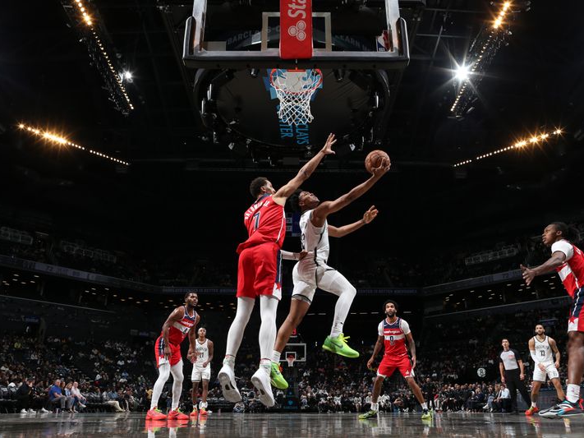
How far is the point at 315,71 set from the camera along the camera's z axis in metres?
11.0

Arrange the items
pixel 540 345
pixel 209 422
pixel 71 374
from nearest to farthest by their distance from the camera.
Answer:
pixel 209 422 → pixel 540 345 → pixel 71 374

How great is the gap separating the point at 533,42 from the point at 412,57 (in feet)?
14.7

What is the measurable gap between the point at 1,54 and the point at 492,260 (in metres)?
28.9

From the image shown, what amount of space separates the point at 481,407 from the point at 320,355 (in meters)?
13.2

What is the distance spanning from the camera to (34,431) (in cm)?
450

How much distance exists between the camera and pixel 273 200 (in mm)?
4940

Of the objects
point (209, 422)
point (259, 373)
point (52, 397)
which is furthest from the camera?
point (52, 397)

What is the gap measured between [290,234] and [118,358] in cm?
1214

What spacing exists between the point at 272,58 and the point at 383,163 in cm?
196

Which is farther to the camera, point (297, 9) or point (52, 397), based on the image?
point (52, 397)

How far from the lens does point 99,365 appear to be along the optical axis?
25.3 meters

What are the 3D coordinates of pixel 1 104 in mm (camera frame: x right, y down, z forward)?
(-13103, -5145, 21595)

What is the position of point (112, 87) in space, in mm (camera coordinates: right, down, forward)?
(-6367, -4652, 16913)

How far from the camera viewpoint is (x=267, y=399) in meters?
4.35

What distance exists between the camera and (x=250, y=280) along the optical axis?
15.2 ft

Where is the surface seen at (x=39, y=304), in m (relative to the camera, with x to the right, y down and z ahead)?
(-15.02, 5.07, 28.42)

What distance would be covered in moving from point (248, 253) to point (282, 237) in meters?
0.44

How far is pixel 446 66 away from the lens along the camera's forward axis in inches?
715

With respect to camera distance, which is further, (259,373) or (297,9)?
(297,9)

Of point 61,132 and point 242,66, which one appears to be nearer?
point 242,66

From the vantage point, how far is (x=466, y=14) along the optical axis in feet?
50.3

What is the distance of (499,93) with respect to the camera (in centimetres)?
2045
